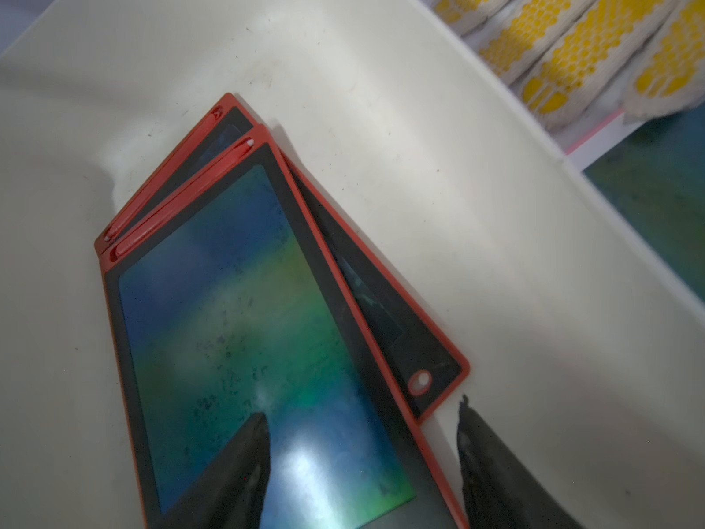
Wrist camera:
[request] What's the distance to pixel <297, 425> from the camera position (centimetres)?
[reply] About 13.4 cm from the camera.
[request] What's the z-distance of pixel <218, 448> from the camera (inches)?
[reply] The camera is 5.7 in from pixel <218, 448>.
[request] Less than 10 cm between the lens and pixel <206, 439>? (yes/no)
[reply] No.
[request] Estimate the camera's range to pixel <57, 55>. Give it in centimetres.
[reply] It's about 18.2 cm away.
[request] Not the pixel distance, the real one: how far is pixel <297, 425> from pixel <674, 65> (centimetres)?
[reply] approx 21.2 cm
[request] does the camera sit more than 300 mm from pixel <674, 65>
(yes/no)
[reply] No.
